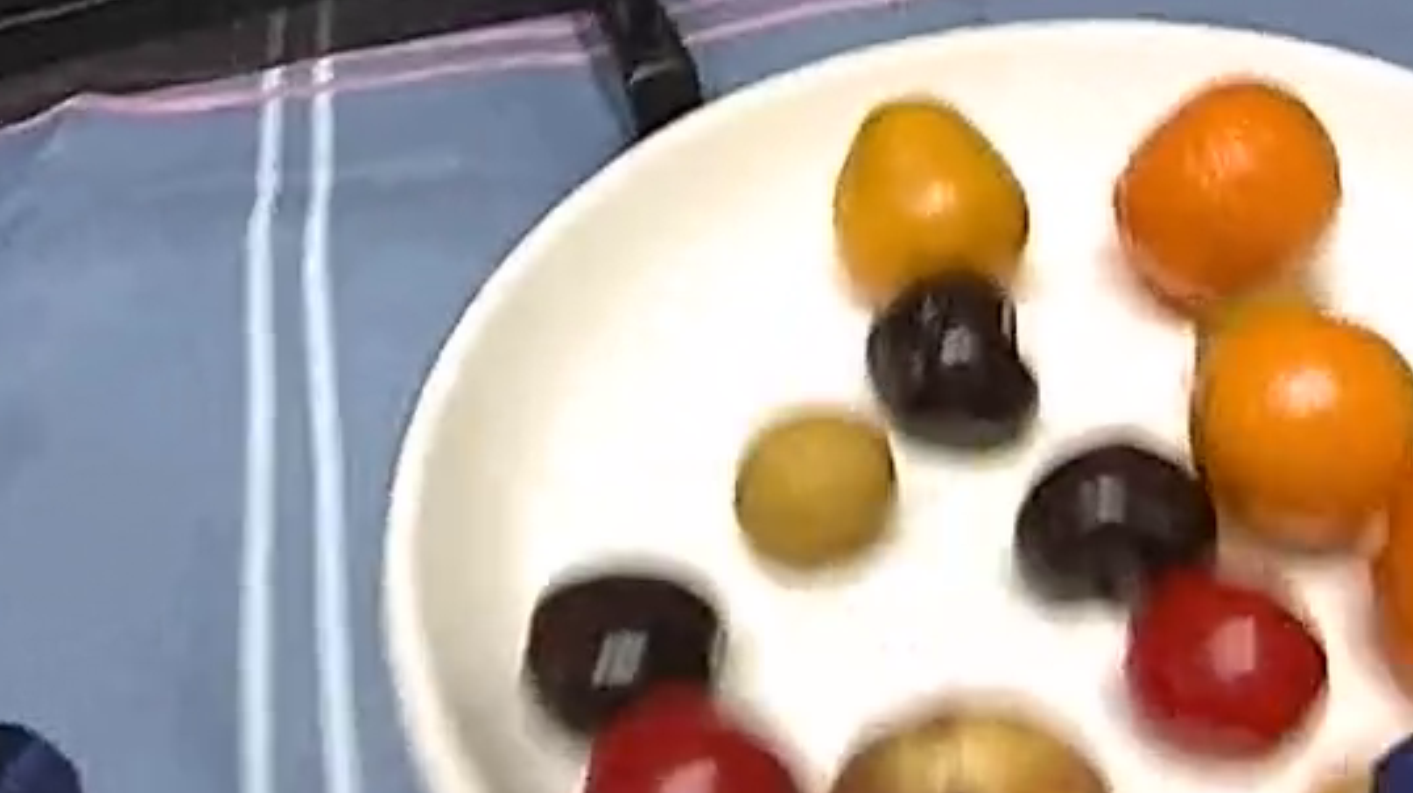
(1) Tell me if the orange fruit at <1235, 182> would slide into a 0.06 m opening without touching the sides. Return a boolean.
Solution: true
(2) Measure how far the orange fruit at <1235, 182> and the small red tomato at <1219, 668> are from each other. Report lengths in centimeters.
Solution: 10.2 cm
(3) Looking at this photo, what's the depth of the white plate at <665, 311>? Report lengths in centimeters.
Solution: 30.1 cm
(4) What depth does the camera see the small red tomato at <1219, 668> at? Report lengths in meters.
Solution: 0.220 m
